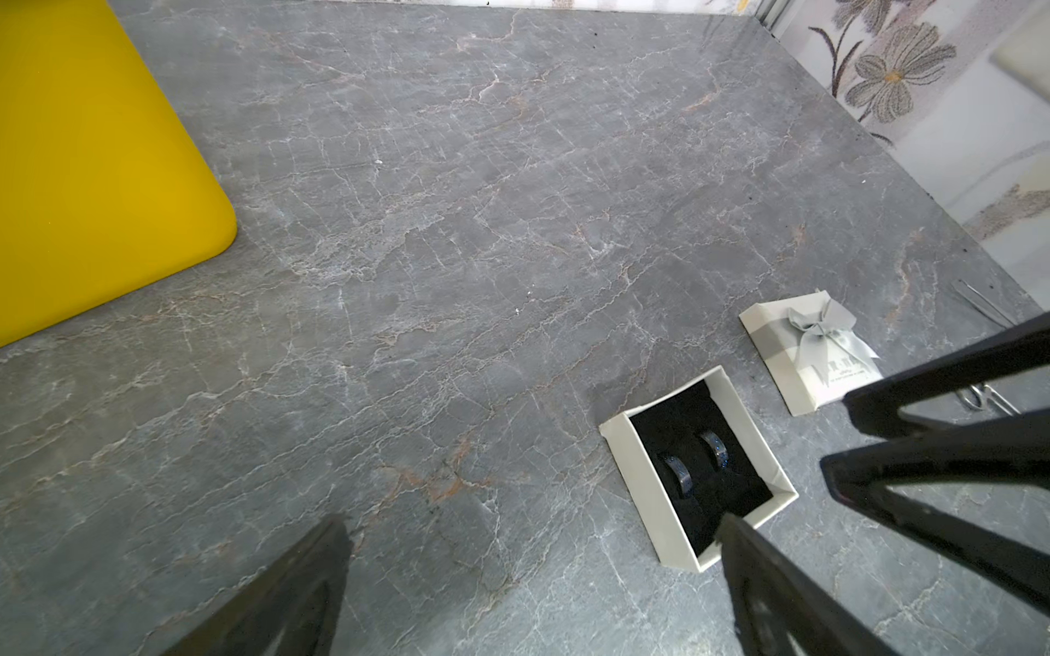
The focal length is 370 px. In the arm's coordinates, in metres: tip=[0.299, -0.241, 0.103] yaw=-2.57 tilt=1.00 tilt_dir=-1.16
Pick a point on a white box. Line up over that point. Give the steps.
White box: at (658, 513)
Spot straight below the gripper: (485, 536)
Error right in the picture ≈ 0.083 m
Error up in the picture ≈ 0.009 m
Picture right, in the arm's axes = (cos(yaw), sin(yaw)) = (cos(-2.57), sin(-2.57)) = (-0.841, -0.541)
Picture up, in the arm's axes = (-sin(yaw), cos(yaw)) = (0.541, -0.841)
Move = error right * picture right + error up * picture up = 0.083 * (-0.841, -0.541) + 0.009 * (0.541, -0.841) = (-0.065, -0.052) m
Target = tip + move = (0.299, -0.241) + (-0.065, -0.052) = (0.234, -0.293) m
Length of the move = sqrt((-0.065)^2 + (-0.052)^2) = 0.083 m
Lined up already (within 0.02 m)? 0.083 >= 0.02, so no
